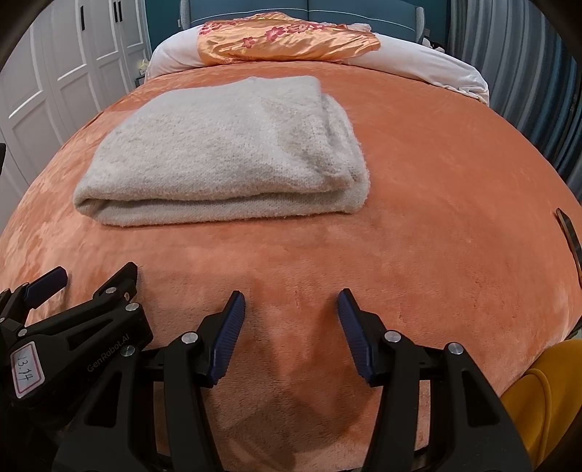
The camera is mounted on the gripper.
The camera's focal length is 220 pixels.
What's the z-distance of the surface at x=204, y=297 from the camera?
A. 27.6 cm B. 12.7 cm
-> B
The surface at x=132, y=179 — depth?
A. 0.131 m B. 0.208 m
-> A
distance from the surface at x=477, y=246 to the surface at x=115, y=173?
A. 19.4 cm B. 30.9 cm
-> B
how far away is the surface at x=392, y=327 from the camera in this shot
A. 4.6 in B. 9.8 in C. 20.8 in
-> A
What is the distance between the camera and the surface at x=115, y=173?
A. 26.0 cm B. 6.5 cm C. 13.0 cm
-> C
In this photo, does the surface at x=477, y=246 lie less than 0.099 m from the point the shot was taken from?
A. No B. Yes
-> A
